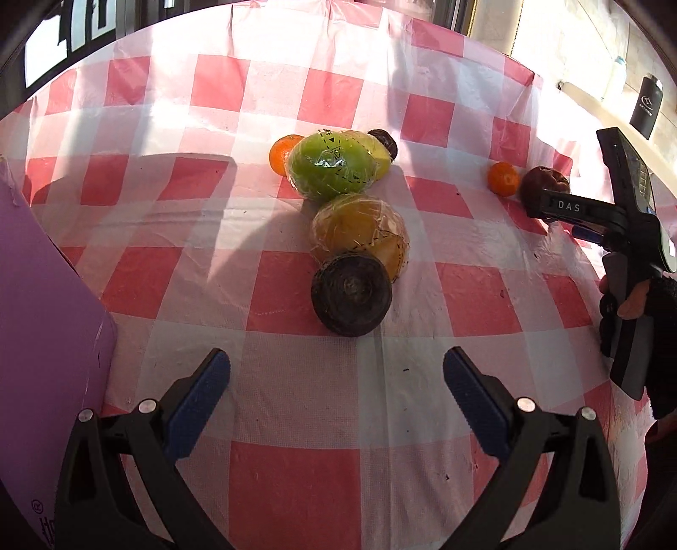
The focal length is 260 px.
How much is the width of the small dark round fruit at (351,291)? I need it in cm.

3.8 cm

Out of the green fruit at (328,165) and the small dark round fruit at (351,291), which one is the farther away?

the green fruit

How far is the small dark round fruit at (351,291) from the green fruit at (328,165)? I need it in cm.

8.3 cm

